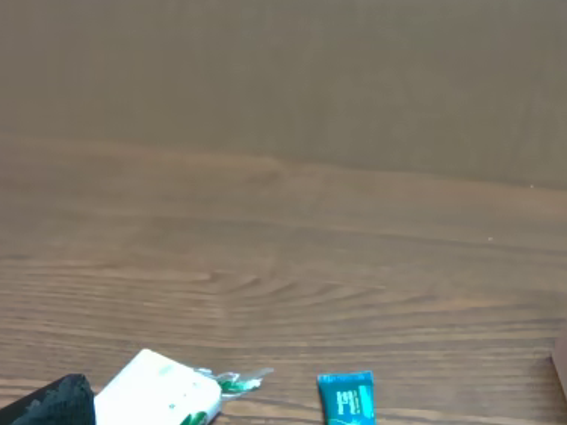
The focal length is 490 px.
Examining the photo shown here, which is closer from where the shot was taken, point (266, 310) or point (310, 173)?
point (266, 310)

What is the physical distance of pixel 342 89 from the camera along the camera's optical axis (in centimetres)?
56.9

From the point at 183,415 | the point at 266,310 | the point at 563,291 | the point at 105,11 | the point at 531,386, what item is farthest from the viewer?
the point at 105,11

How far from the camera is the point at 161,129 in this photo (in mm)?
619

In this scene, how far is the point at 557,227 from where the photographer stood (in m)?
0.503

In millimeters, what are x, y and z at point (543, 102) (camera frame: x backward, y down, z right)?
(-547, -130, 305)

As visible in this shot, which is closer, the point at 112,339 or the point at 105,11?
the point at 112,339

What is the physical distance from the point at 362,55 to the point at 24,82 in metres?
0.392

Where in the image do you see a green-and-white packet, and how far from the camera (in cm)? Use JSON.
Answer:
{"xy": [148, 422], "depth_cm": 25.0}

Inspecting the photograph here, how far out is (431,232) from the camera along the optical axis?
0.484m

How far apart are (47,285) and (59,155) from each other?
0.830 feet

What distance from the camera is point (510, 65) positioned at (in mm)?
532

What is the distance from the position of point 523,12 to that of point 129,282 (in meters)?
0.474

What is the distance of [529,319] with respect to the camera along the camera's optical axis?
1.218 ft

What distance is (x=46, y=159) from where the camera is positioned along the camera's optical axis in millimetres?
581

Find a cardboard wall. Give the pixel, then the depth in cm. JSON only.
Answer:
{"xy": [306, 58], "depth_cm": 55.6}

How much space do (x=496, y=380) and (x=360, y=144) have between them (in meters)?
0.349

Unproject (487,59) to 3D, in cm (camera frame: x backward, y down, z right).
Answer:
(-53.3, -17.2, 22.9)

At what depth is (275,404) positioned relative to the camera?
295 mm
